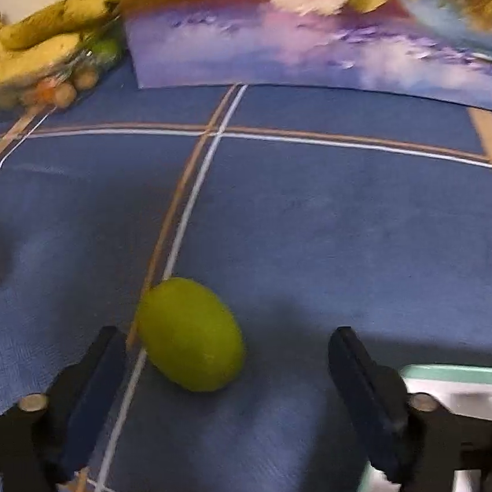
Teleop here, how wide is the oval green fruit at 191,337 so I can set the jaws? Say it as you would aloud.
Five centimetres.
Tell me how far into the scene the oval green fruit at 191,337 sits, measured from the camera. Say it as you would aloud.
Thirteen centimetres.
